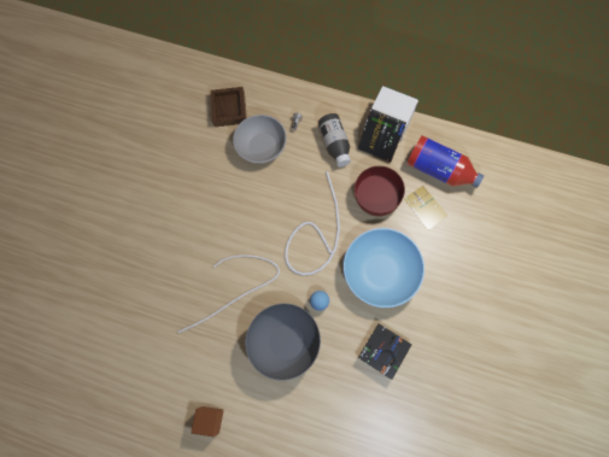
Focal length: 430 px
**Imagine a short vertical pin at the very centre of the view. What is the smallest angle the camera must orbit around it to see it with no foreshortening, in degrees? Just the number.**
73

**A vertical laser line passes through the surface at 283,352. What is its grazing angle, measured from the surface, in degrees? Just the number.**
89

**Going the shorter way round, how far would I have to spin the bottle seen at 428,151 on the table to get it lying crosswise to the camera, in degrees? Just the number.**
30

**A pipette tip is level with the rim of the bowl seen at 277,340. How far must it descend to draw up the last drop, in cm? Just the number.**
6

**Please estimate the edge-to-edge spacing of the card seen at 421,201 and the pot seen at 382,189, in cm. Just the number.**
1

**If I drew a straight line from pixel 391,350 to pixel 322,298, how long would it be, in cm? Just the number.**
16

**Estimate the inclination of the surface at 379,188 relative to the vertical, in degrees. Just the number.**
90

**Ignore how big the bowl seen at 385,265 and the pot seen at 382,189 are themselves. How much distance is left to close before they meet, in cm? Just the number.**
3

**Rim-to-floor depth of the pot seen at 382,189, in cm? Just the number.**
4

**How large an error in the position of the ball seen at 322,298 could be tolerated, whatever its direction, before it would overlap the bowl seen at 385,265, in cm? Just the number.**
5

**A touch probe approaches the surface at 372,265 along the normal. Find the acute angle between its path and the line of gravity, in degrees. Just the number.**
1

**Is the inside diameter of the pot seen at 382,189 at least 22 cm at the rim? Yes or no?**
No

